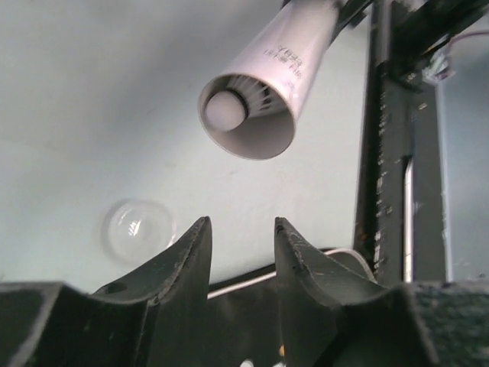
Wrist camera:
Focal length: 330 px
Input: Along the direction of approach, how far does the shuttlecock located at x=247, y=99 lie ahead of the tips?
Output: around 10 centimeters
